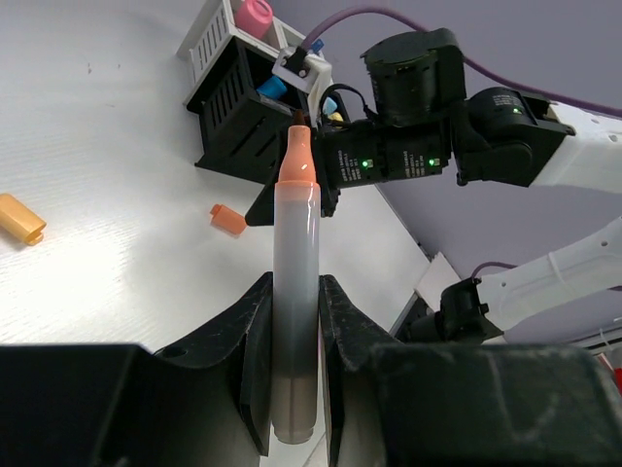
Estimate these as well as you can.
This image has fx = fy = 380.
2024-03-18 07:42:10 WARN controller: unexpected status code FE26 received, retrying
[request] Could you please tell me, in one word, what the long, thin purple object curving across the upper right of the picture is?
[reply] Cable
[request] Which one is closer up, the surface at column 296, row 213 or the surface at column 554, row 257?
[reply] The surface at column 296, row 213.
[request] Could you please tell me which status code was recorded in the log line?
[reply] The recorded status code was FE26.
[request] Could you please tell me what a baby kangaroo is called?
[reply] A baby kangaroo is called a joey.
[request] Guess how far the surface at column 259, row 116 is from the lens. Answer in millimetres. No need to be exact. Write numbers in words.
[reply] Four hundred thirty-six millimetres.
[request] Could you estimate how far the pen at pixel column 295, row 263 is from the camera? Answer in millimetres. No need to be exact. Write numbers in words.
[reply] One hundred seventeen millimetres.
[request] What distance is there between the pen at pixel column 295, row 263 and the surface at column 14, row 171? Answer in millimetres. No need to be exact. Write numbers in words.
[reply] Three hundred forty-seven millimetres.
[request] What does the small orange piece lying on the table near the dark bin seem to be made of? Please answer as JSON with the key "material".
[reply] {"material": "plastic"}
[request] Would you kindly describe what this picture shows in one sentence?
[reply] A black gripper holds a pen-like object with an orange tip above a white table, with a robot arm, a dark bin and small orange pieces nearby.
